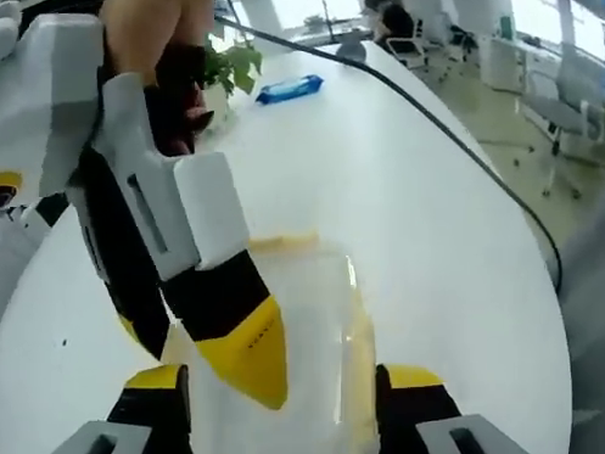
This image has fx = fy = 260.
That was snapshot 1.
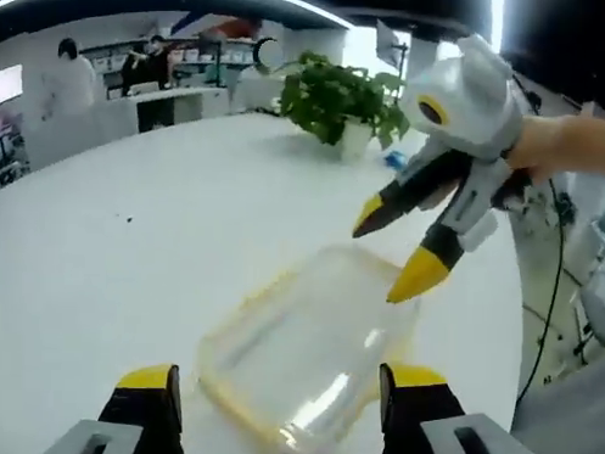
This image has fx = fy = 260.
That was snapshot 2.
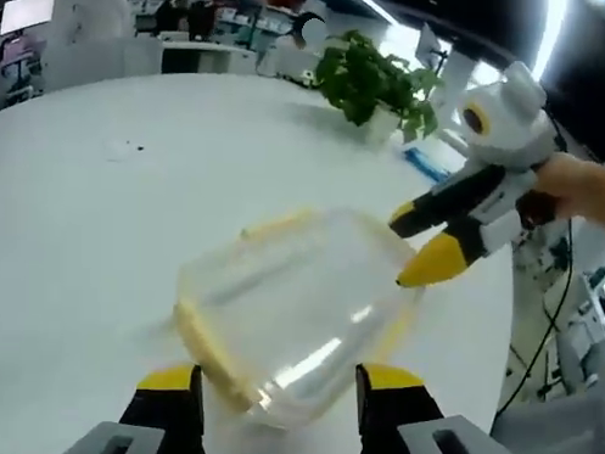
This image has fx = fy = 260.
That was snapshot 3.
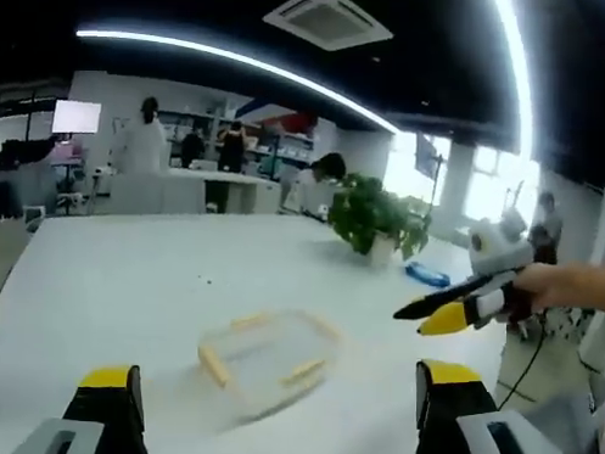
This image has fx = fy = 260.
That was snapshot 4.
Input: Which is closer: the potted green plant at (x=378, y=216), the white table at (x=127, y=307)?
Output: the white table
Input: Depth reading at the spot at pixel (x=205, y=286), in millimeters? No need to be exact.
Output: 523 mm
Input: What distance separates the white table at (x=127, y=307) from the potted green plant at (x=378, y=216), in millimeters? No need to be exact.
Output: 729 mm
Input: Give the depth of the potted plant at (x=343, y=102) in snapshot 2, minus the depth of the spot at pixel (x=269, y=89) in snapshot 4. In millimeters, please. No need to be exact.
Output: -4434 mm
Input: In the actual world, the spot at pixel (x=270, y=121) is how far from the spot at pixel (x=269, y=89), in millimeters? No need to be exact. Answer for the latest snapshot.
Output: 786 mm
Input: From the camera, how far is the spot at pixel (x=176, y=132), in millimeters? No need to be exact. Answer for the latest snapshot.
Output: 4427 mm
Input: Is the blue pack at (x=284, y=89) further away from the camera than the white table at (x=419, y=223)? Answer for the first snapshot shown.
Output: yes
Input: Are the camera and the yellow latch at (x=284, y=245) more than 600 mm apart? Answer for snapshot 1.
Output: no
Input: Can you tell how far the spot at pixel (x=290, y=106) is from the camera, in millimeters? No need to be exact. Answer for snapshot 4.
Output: 5629 mm
